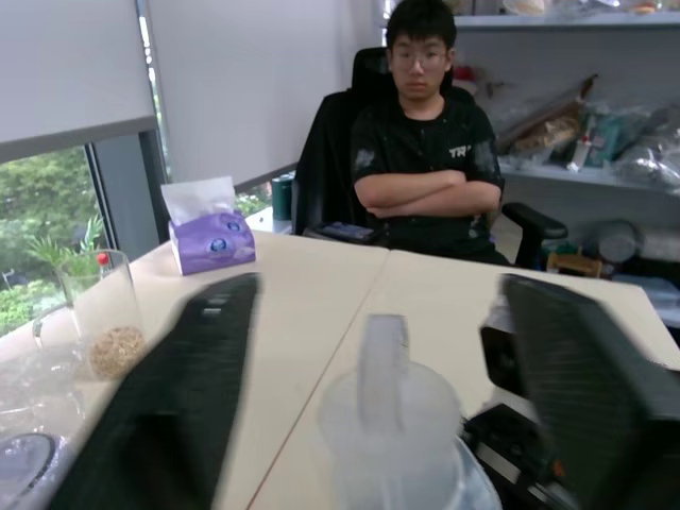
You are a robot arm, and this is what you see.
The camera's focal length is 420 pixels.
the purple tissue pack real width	8.2 cm
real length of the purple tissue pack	12.1 cm
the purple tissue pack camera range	63.2 cm
